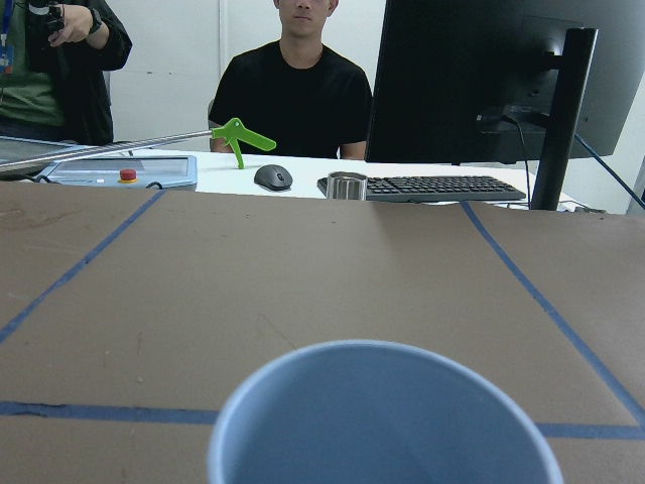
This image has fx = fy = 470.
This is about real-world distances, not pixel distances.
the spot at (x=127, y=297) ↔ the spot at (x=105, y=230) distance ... 0.152 m
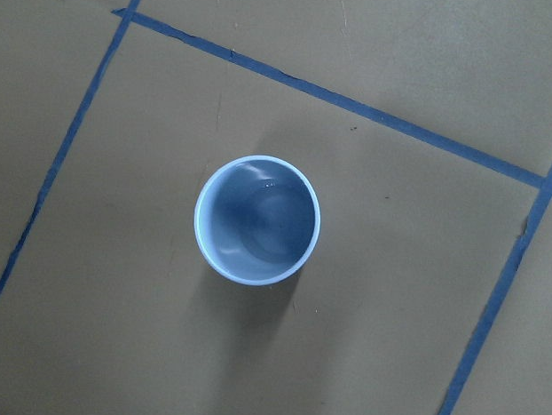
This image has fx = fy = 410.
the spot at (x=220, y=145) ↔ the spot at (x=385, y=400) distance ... 0.253 m
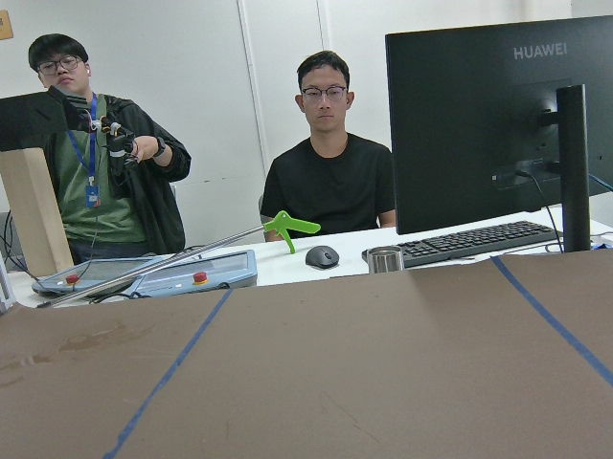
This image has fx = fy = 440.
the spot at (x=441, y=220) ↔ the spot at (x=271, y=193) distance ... 0.948 m
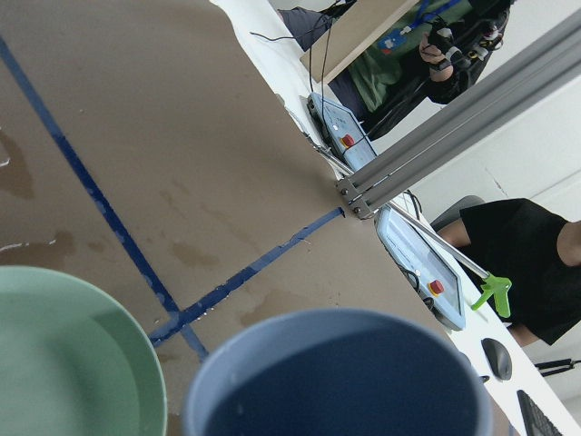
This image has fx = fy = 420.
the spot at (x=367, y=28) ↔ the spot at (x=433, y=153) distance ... 0.745 m
